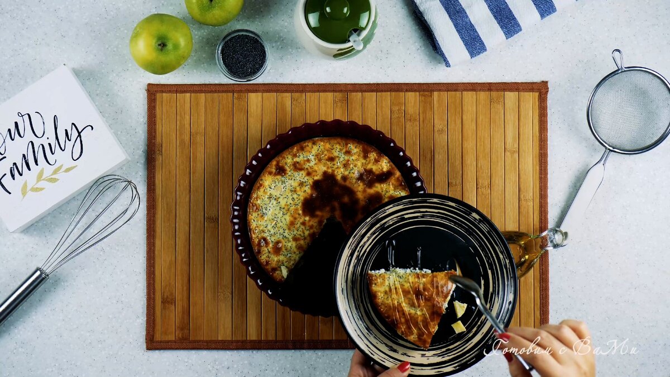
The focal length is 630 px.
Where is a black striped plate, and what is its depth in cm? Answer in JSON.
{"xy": [438, 253], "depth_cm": 67.5}
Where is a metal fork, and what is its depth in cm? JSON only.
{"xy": [483, 309], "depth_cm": 60.7}
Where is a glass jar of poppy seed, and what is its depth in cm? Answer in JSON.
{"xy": [242, 55], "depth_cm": 75.1}
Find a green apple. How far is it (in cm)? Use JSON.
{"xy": [161, 43], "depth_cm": 71.2}
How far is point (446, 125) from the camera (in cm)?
77.0
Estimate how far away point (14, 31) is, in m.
0.778
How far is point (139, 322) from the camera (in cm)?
76.9
